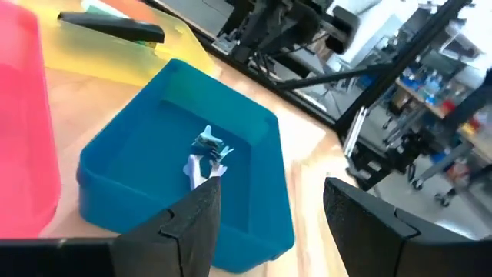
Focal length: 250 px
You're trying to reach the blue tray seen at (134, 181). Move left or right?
Measured against the claw, the blue tray lies left.
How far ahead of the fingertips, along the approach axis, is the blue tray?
The along-axis distance from the fingertips to the blue tray works out to 12.7 cm.
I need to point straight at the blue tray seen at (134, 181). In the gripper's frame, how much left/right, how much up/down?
In the gripper frame, pointing the fingers straight at the blue tray seen at (134, 181) calls for a shift of 12.7 cm left and 7.0 cm down.
